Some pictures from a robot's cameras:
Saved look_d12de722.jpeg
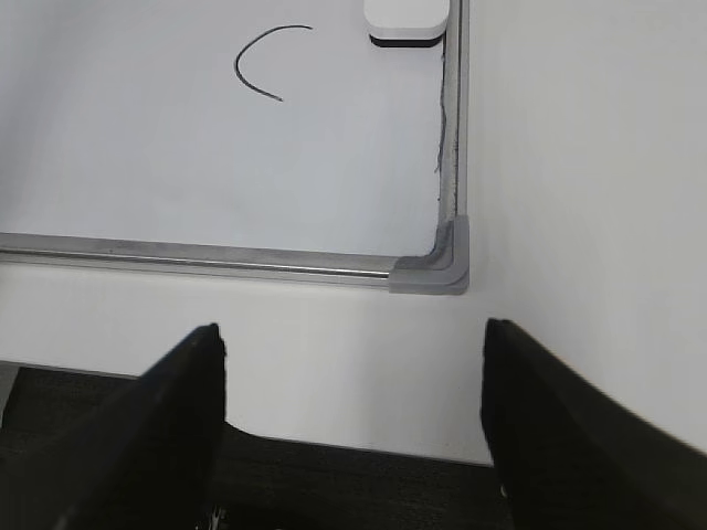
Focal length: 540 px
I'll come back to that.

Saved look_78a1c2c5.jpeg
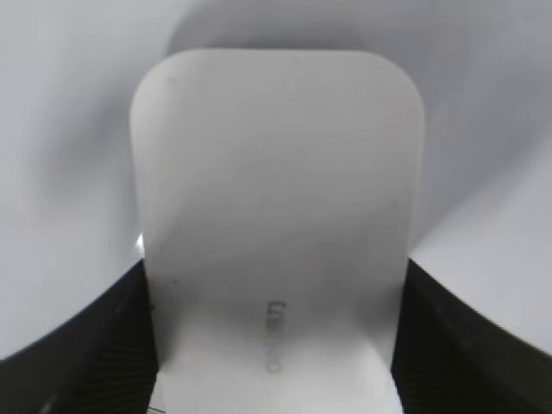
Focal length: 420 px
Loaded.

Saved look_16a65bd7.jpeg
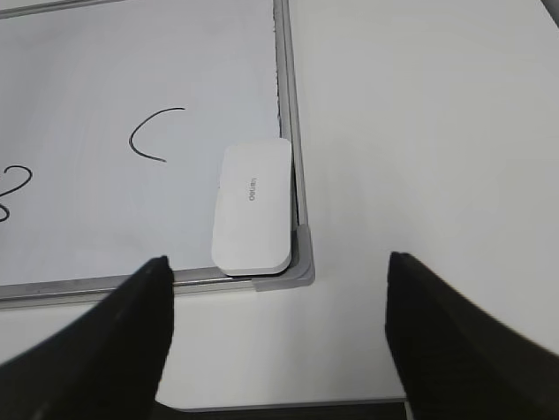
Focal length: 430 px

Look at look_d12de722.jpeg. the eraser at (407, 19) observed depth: 15 inches.
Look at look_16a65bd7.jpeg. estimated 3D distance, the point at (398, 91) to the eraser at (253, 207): 8 inches.
